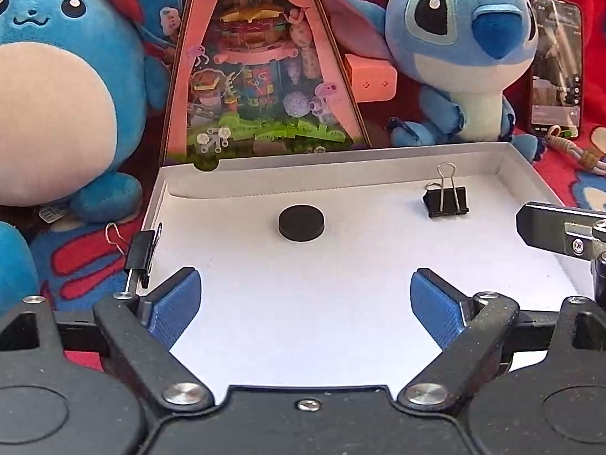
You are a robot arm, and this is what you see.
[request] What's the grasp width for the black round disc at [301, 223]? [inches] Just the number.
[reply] 1.3
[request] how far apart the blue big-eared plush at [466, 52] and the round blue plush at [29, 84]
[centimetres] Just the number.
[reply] 31.4
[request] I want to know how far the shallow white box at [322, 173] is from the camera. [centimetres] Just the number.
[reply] 33.2
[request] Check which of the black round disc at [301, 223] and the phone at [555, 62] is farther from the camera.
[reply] phone
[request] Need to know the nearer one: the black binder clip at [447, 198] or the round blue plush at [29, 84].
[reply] round blue plush
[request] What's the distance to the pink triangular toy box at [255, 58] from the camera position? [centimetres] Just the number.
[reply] 30.0
